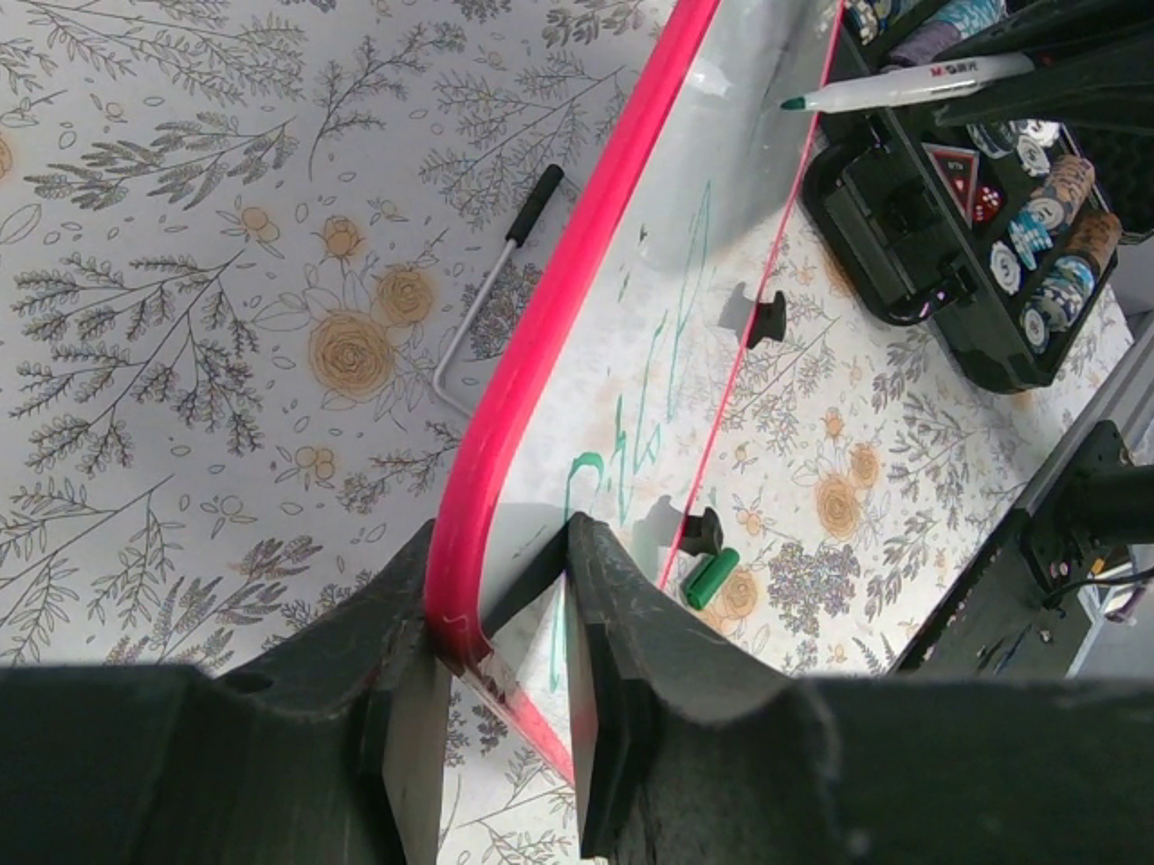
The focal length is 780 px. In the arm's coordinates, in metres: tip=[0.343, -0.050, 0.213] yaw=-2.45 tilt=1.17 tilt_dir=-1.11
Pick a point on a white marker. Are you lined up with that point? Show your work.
White marker: at (933, 81)
Where the gripper would land if it went straight down: (291, 584)
Offset right in the picture ≈ 0.129 m
Offset up in the picture ≈ 0.141 m
Picture right, in the arm's axes = (cos(yaw), sin(yaw)) = (cos(-2.45), sin(-2.45)) = (-0.770, -0.638)
Picture up, in the arm's axes = (-sin(yaw), cos(yaw)) = (0.638, -0.770)
Move = offset right · picture right + offset up · picture up = 0.129 · (-0.770, -0.638) + 0.141 · (0.638, -0.770) = (-0.009, -0.191) m
Goal = tip + move = (0.343, -0.050) + (-0.009, -0.191) = (0.334, -0.241) m
Length of the move = √((-0.009)² + (-0.191)²) = 0.191 m
Lined up (within 0.02 m)? 0.191 ≥ 0.02, so no
